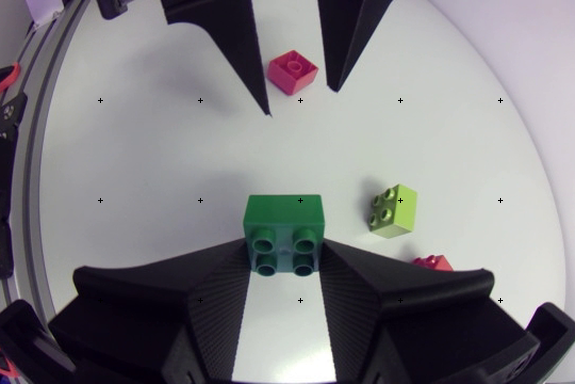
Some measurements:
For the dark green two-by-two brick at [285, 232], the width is 33 millimetres.
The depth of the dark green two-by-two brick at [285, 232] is 100 millimetres.
